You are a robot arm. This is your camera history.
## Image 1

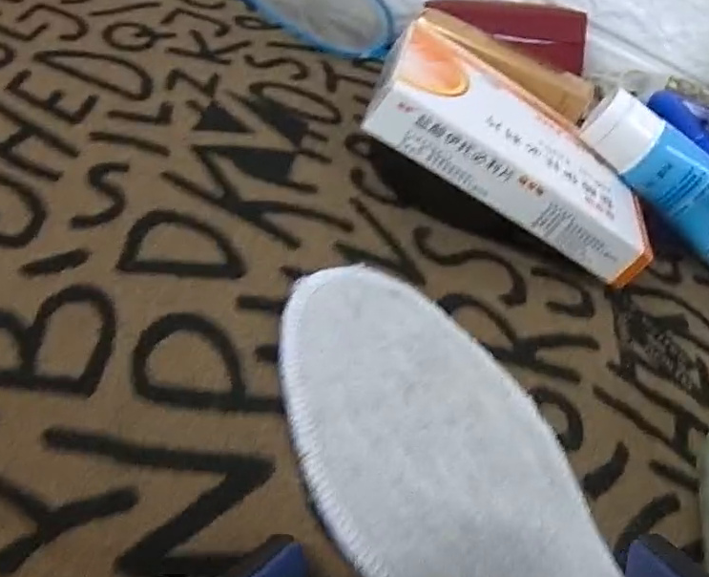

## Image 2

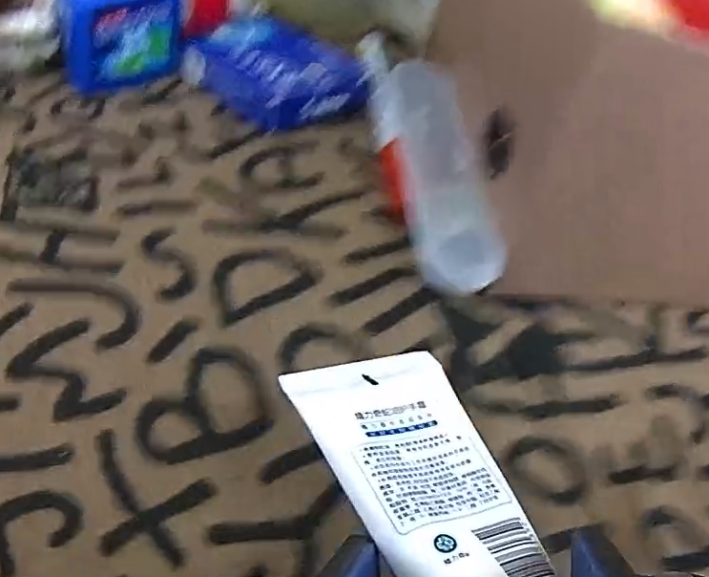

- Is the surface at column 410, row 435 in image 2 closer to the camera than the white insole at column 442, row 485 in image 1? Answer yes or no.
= Yes.
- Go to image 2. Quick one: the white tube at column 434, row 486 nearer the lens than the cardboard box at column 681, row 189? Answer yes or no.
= Yes.
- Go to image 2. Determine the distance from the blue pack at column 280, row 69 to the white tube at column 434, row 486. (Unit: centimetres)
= 23.2
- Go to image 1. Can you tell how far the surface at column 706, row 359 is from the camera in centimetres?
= 25.2
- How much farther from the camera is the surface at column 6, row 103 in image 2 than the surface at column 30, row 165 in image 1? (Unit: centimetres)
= 8.9
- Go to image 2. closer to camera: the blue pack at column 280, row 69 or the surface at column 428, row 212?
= surface at column 428, row 212
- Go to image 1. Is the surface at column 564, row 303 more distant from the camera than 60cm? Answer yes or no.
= No.
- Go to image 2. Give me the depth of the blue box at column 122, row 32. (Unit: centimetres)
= 31.1
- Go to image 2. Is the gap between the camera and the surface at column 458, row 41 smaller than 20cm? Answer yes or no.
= No.
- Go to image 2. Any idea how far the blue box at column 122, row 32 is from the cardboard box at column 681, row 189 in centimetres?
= 25.3
